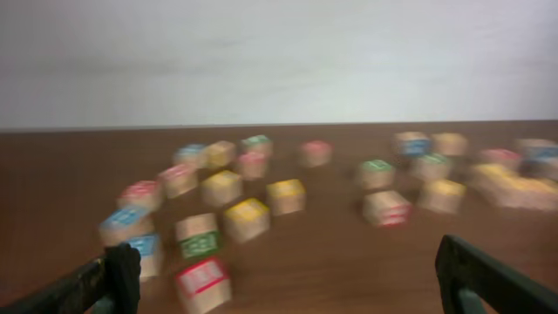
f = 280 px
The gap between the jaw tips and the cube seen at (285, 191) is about 27 cm.
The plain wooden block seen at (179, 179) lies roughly 33 cm from the fingertips.
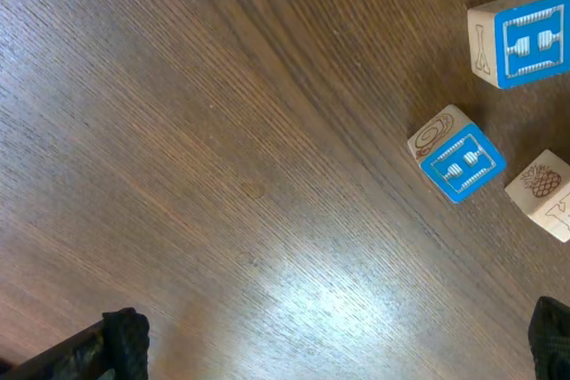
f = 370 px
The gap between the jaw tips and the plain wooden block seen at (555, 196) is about 14 cm.
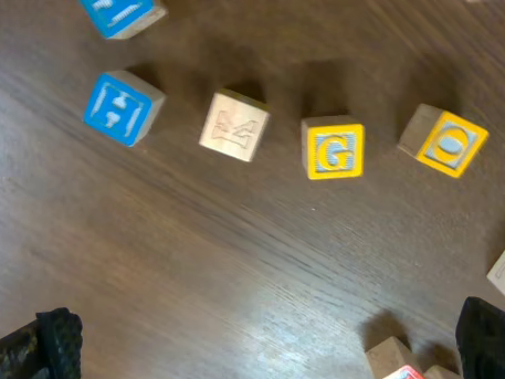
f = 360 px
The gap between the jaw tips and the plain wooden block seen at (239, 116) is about 13 cm.
